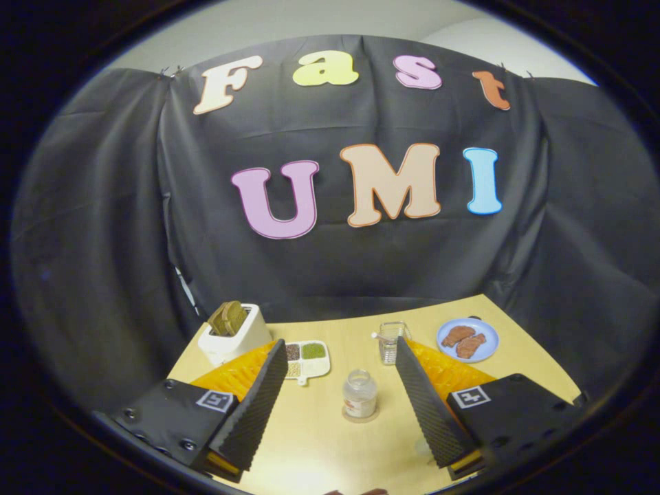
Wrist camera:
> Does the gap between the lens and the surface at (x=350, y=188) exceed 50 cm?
Yes
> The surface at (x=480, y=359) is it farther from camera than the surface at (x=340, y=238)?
No
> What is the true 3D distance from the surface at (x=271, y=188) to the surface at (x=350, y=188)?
26 cm
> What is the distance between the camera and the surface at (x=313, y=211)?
74 cm
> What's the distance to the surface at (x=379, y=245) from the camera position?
79 cm
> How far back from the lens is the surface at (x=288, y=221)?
76 cm
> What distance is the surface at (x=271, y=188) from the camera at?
72 cm
